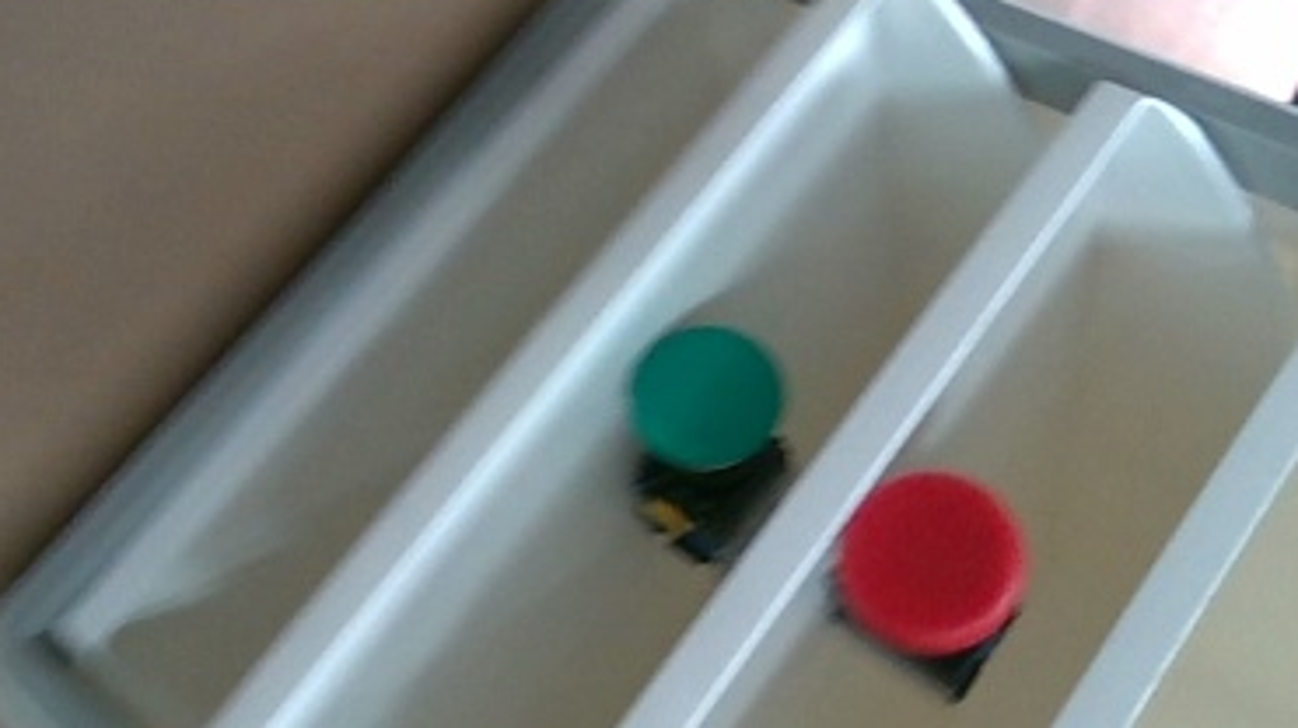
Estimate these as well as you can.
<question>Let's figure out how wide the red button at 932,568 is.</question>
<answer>3.9 cm</answer>
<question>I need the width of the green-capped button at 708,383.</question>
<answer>3.7 cm</answer>
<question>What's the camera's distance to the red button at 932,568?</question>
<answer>28.3 cm</answer>
